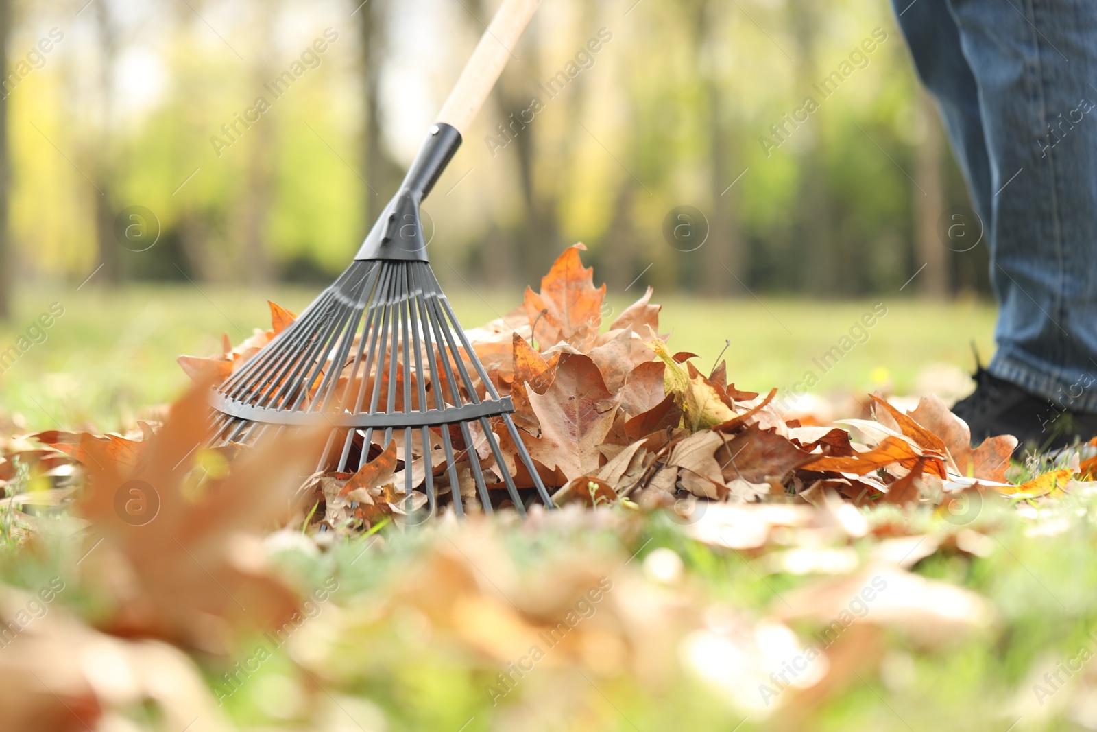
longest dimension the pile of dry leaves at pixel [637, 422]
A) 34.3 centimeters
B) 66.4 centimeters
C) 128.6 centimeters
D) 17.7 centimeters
C
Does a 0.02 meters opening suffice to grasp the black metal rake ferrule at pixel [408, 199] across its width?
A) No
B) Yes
A
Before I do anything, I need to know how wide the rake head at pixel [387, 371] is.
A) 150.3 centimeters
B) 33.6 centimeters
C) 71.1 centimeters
B
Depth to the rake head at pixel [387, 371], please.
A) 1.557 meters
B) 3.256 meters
A
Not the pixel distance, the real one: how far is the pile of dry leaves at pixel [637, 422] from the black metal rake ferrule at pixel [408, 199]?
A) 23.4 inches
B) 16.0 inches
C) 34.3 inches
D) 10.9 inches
B
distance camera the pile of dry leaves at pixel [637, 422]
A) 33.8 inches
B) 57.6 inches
B
